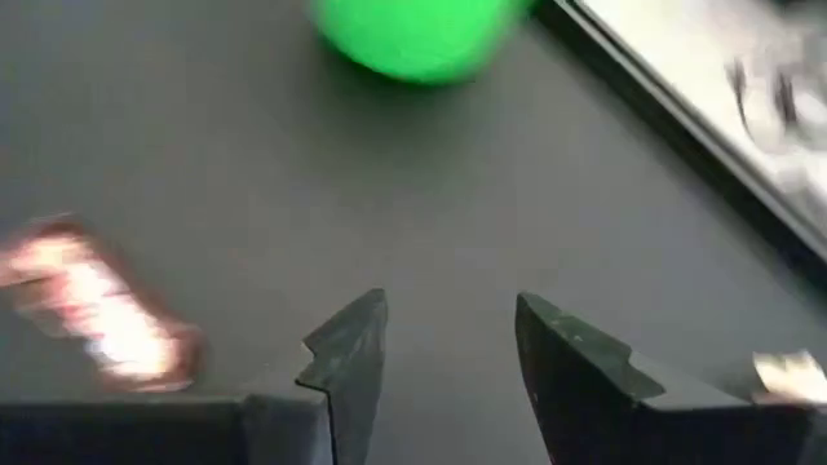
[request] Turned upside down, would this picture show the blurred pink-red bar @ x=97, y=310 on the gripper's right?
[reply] Yes
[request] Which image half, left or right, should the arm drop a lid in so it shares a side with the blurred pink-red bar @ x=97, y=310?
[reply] Left
